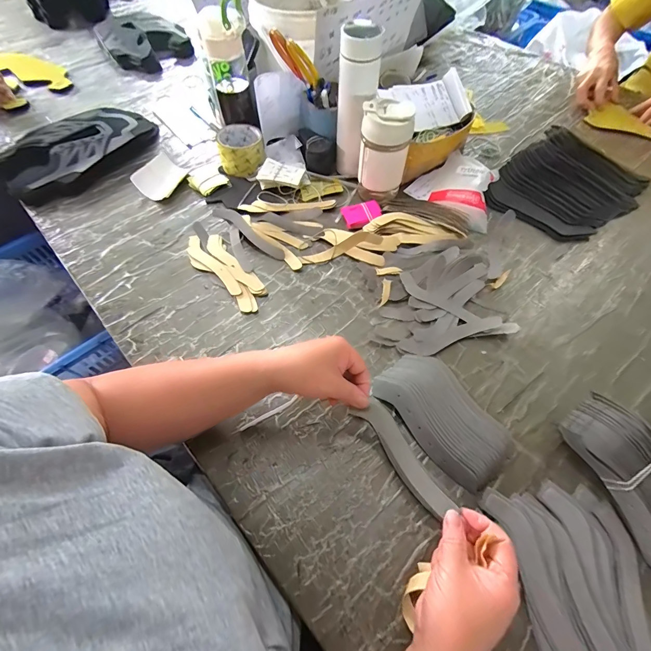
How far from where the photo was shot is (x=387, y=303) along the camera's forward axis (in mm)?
511

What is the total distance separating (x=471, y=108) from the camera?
635 millimetres

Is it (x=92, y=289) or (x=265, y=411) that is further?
(x=92, y=289)

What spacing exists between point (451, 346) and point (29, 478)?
46.4 cm

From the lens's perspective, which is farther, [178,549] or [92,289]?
[92,289]

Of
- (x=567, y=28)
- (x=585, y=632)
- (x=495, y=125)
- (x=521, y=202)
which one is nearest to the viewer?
(x=585, y=632)

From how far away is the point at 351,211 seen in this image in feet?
1.939

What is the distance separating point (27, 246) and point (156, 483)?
0.916 meters

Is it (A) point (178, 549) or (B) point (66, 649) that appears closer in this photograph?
(B) point (66, 649)

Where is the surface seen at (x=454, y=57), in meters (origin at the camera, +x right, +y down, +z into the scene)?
(0.349, -0.724, 0.887)

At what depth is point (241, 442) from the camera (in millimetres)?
409

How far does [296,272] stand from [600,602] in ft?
1.729

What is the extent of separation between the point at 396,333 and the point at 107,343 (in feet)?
2.002

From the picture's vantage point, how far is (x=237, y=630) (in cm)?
23.2

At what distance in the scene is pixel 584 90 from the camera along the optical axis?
0.748m

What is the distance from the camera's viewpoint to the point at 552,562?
0.340 metres

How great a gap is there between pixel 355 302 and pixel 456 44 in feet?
2.950

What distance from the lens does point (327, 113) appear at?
597mm

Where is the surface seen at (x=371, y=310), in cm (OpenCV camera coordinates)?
(7.2, -2.4, 51.2)

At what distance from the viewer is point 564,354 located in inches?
18.61

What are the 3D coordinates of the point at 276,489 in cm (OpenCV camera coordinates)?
(-5.7, 19.2, 38.4)

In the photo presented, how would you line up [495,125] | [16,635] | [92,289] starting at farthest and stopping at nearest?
1. [495,125]
2. [92,289]
3. [16,635]

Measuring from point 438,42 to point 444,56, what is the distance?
0.207 ft
